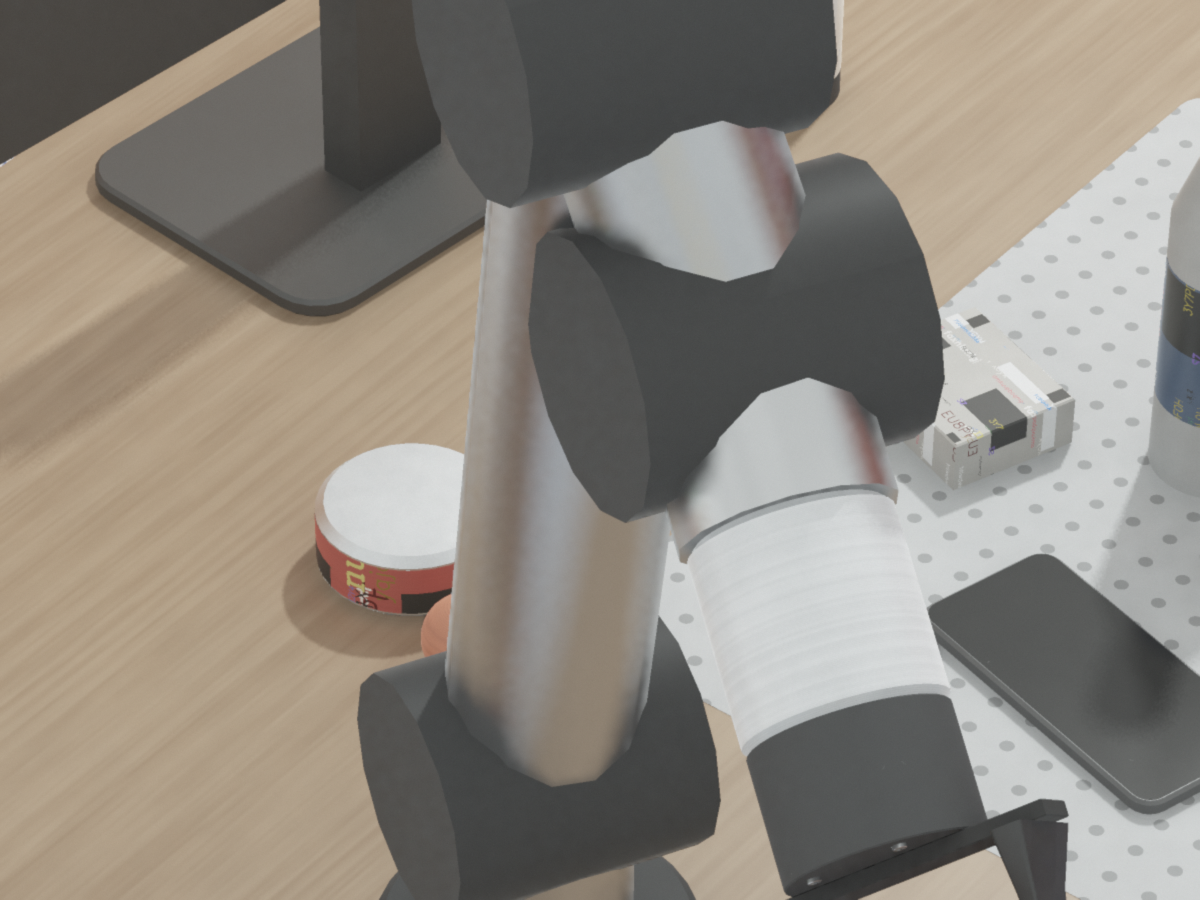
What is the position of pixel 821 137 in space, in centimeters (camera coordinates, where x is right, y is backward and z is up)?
(10.9, -258.5, 15.4)

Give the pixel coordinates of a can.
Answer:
(391,527)

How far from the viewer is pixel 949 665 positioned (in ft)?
7.50

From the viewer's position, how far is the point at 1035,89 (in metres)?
2.62

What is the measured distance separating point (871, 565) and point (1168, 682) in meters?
0.55

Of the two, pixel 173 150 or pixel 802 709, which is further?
pixel 173 150

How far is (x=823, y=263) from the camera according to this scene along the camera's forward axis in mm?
1758

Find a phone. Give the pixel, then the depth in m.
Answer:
(1081,677), 2.268 m

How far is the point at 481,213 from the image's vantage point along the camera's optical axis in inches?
99.21

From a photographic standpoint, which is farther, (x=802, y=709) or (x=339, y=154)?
(x=339, y=154)

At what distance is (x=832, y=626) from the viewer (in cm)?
173.1

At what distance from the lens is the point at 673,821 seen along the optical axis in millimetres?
2034

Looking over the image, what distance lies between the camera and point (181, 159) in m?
2.55

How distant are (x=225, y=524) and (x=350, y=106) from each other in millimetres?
251

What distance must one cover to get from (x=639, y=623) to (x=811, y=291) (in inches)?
9.42

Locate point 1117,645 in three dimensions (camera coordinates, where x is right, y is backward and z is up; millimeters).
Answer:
(225, -2285, -85)

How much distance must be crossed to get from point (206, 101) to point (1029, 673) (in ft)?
1.85

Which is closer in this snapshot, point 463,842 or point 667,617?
point 463,842

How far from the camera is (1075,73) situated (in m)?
2.63
